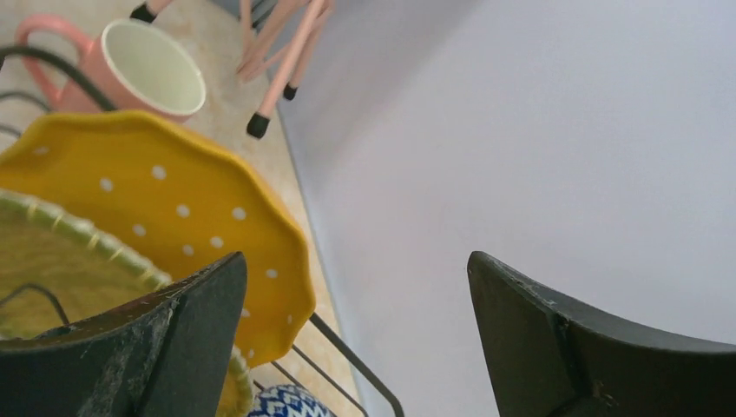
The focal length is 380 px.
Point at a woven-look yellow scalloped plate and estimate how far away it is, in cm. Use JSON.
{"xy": [139, 175], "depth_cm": 20.3}
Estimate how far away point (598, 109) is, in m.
0.413
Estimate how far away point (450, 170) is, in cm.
49.5
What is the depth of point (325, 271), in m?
0.559
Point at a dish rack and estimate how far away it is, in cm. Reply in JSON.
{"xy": [361, 368], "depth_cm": 34.2}
